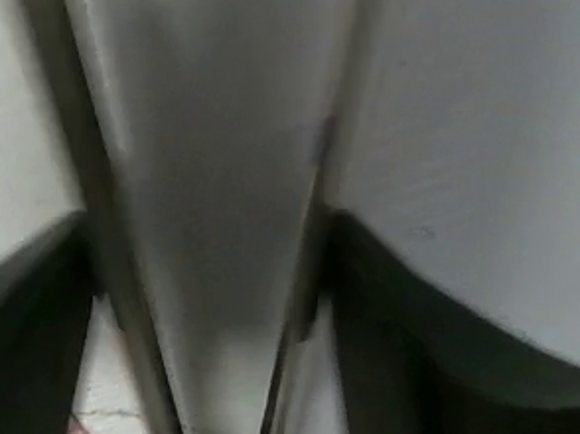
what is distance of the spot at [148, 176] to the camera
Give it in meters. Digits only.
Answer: 0.143
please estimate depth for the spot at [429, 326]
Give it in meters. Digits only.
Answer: 0.093
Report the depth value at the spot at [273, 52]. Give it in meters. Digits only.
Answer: 0.127
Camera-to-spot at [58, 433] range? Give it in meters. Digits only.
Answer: 0.117
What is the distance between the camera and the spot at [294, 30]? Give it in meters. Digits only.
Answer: 0.125
